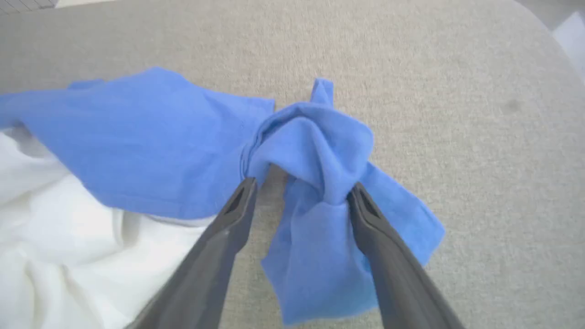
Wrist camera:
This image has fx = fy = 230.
From where the picture was taken, the spot at pixel column 404, row 36 is about 21.1 centimeters away.
From where the picture was taken, the spot at pixel column 425, row 123 is about 17.7 centimeters away.
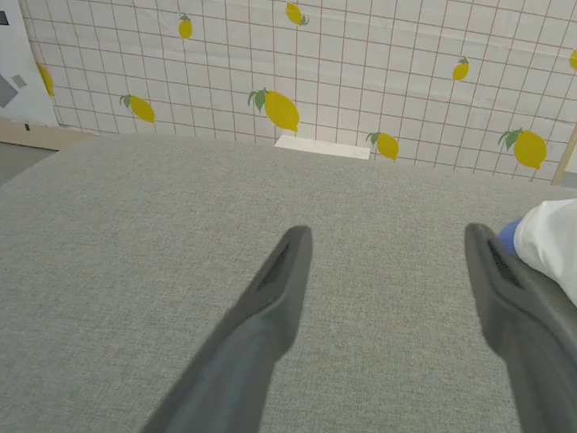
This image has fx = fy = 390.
From where the picture was taken, the spot at pixel column 357, row 216 is about 31.1 centimeters away.
From where the picture was taken, the lemon-patterned tiled wall panel at pixel column 341, row 40 is about 79.0 centimeters away.
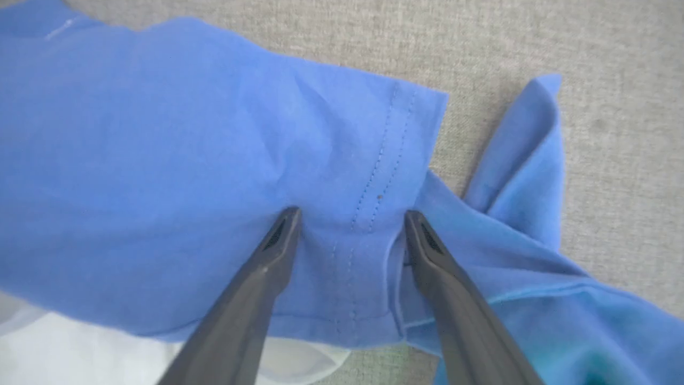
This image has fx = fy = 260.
From where the picture was taken, the blue sleeve at pixel column 214, row 134 is about 10.3 centimeters away.
From where the picture was taken, the spot at pixel column 352, row 99 is about 10.3 centimeters away.
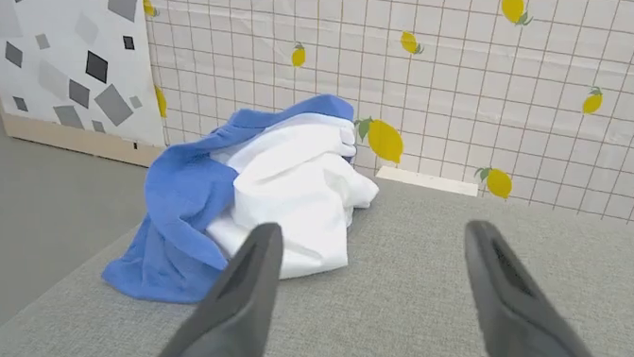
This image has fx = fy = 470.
From where the picture was taken, the spot at pixel column 95, row 167 is about 134.1 centimeters away.
From where the picture was taken, the spot at pixel column 69, row 150 is about 142.3 centimeters away.
